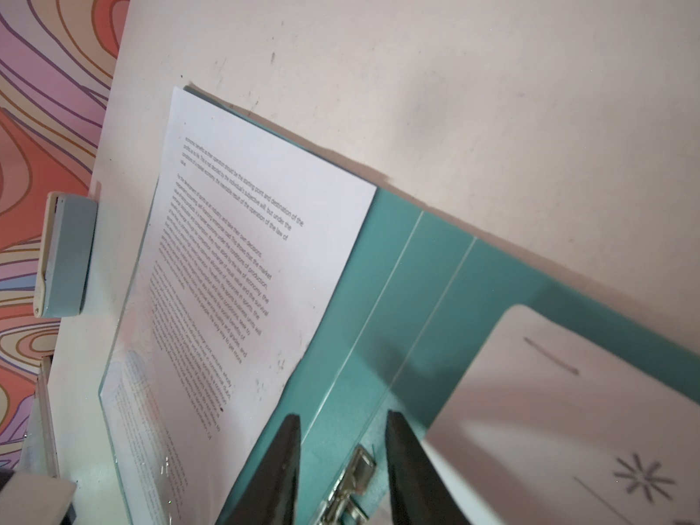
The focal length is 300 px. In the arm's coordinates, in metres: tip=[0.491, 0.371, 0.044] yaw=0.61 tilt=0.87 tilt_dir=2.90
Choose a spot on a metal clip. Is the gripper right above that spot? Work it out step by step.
Metal clip: at (353, 482)
Where the gripper would land: (374, 410)
Error right in the picture ~ -0.010 m
Error up in the picture ~ -0.026 m
Picture right, in the arm's axes = (cos(yaw), sin(yaw)) = (cos(0.61), sin(0.61)) = (0.820, 0.573)
Picture up, in the arm's axes = (-sin(yaw), cos(yaw)) = (-0.573, 0.820)
Move = error right * picture right + error up * picture up = -0.010 * (0.820, 0.573) + (-0.026) * (-0.573, 0.820) = (0.007, -0.027) m
Target = tip + move = (0.491, 0.371) + (0.007, -0.027) = (0.498, 0.344) m
Distance to move = sqrt(0.007**2 + (-0.027)**2) = 0.028 m
Lined up (within 0.02 m)? 0.028 >= 0.02, so no
